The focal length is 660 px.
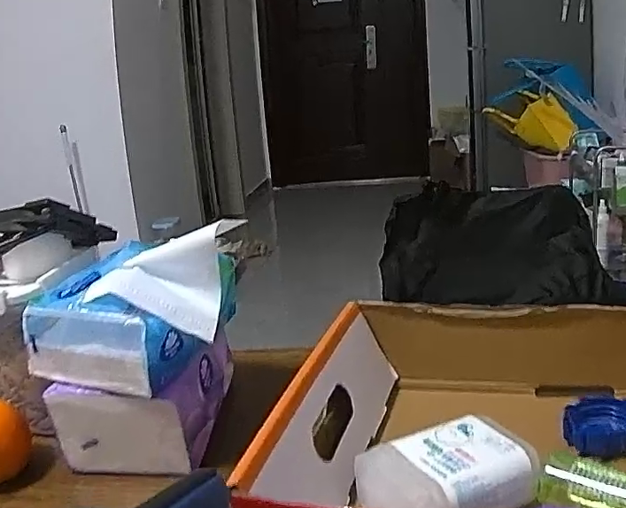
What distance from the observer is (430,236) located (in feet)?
4.891

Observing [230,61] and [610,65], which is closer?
[610,65]

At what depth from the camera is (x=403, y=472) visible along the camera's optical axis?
0.322 m

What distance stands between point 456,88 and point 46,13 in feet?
9.485

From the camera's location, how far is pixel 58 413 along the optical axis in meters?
0.410

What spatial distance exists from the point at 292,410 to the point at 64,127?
101.73 inches

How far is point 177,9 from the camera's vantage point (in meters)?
3.223

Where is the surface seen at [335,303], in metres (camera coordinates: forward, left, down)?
(2.641, -0.087, 0.195)

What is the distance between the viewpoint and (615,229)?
1.831 meters

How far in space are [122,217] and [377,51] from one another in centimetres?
247.9

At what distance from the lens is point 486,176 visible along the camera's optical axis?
297.0cm

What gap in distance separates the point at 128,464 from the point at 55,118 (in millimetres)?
2517

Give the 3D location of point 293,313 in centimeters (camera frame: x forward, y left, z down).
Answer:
(258.3, 7.7, 23.1)

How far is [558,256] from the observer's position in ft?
4.719

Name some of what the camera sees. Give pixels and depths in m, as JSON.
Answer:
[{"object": "grey refrigerator", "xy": [527, 13], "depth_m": 2.679}]

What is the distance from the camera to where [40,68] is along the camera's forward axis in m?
2.567

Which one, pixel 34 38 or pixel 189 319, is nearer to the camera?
pixel 189 319

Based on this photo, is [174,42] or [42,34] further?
[174,42]
